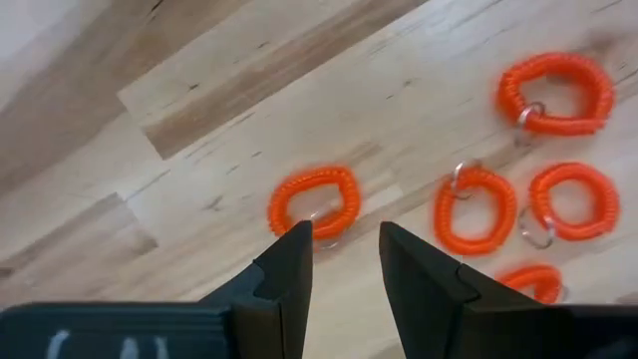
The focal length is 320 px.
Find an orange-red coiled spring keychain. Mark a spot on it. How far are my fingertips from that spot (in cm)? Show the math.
Where the fingertips would meet: at (351, 239), depth ~ 11.0 cm
Orange-red coiled spring keychain: at (572, 171), depth ~ 17.9 cm
Forward = object depth - fingertip depth = 17.9 - 11.0 = 6.9 cm
Right of the fingertips ~ 13.1 cm
Down from the fingertips ~ -2.6 cm
Distance = sqrt(forward**2 + right**2 + down**2) = sqrt(6.9**2 + 13.1**2 + (-2.6)**2) = 15.0 cm
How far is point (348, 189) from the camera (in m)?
0.189
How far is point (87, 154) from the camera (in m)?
0.191
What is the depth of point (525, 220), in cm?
19.2
